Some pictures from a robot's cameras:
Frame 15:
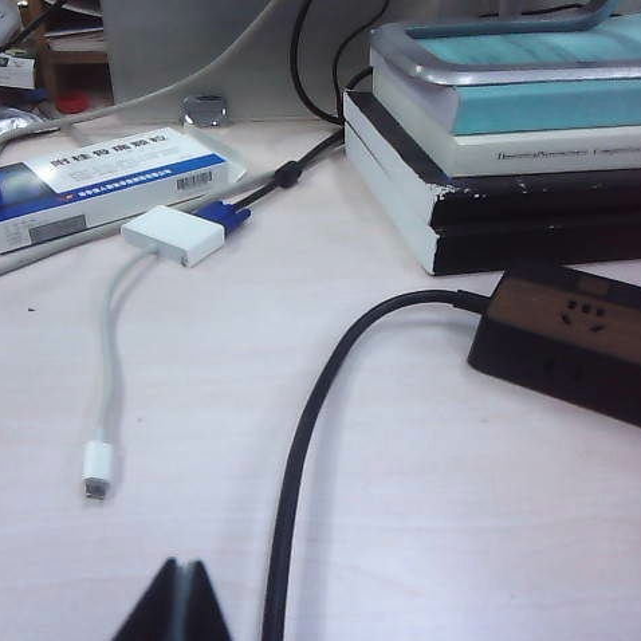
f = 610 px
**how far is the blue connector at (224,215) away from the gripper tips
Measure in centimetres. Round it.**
35 centimetres

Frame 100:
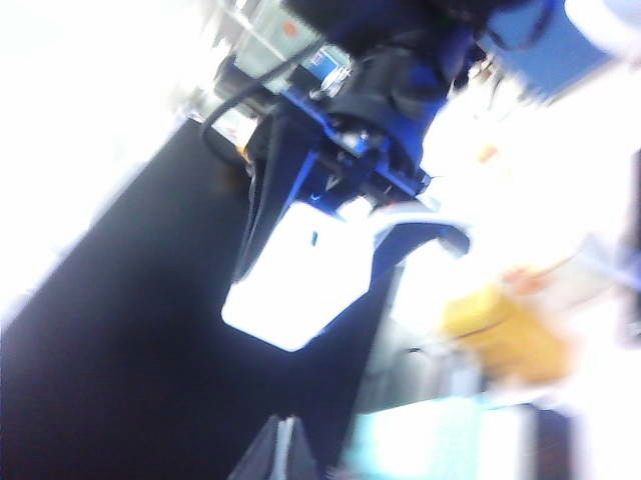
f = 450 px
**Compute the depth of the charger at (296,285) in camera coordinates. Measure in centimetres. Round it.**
20 centimetres

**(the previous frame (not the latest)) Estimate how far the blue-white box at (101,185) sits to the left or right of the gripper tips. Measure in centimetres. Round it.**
left: 10 centimetres

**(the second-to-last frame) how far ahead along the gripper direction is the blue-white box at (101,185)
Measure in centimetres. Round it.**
38 centimetres

